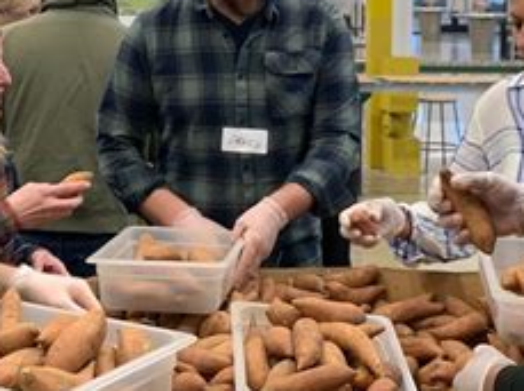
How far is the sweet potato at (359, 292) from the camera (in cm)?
190.7
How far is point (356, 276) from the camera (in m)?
1.983
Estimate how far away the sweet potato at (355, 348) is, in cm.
142.9
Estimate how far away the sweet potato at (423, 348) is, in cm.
164.7
